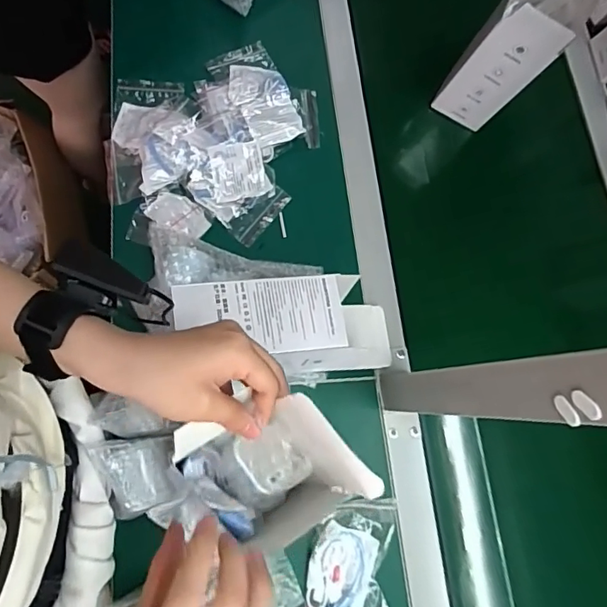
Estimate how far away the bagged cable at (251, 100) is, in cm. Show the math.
Edge pixels: (210, 60), (267, 156)
Actual span ≈ 14.9 cm
Span in pixels = √((267 - 210)² + (156 - 60)²) = 112 px
Focal length ≈ 500 px
Distance = focal length × actual span / span in pixels = 500 × 14.9 / 112 = 66.5 cm
